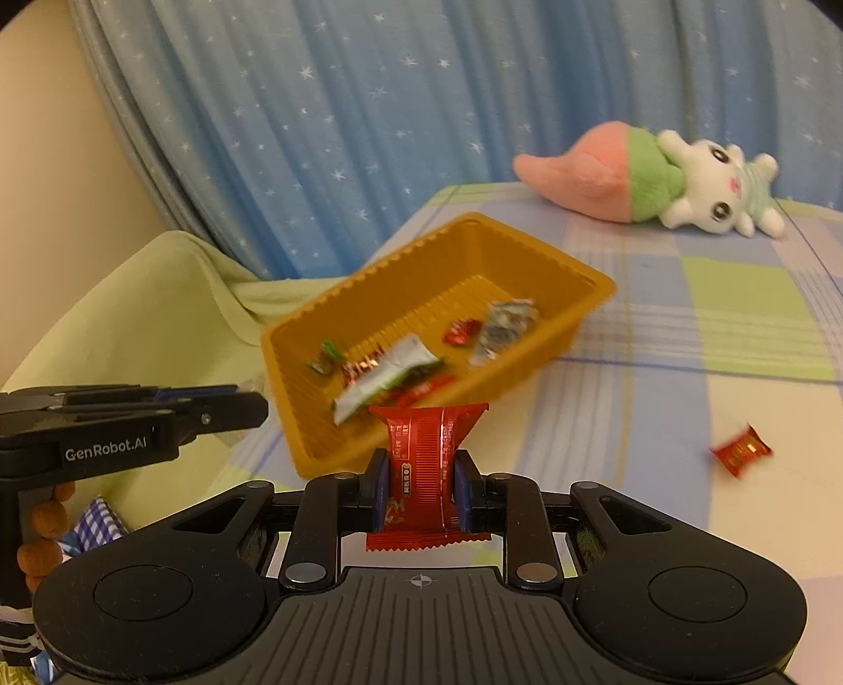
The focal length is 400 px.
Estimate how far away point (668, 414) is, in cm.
25.3
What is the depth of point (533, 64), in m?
0.51
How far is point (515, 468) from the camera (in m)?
0.27
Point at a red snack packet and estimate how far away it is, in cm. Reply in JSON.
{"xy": [425, 436], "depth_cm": 13.4}
